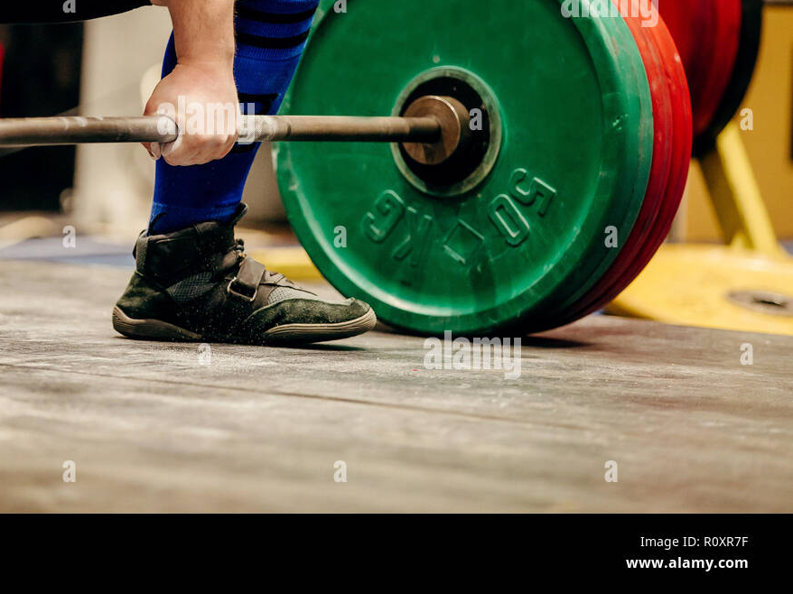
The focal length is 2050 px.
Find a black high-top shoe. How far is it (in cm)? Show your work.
Location: (225, 294)
Opposite edges: (134, 276), (373, 323)
Apparent size = √((373 - 134)² + (323 - 276)²) = 244 px
Physical size ≈ 26.3 cm
Depth = focal length × physical size / apparent size = 2050 × 26.3 / 244 = 221.0 cm
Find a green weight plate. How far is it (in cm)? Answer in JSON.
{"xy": [524, 126], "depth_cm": 229.1}
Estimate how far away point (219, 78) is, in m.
2.084
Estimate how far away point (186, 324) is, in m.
2.228
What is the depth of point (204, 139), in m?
2.026
